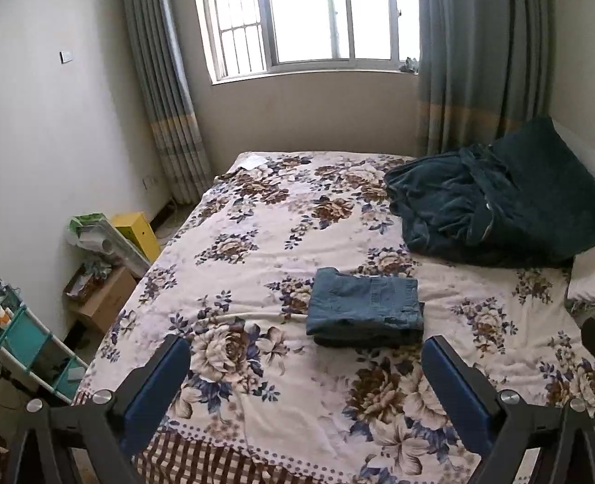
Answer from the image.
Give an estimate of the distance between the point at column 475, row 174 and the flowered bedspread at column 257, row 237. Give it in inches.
Estimated: 36.2in.

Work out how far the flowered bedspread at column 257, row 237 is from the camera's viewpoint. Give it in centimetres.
Around 106.2cm.

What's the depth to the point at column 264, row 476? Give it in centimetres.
Looks like 44.2cm.

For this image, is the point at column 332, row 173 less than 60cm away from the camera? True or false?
false

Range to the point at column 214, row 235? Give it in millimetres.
1106mm or so.

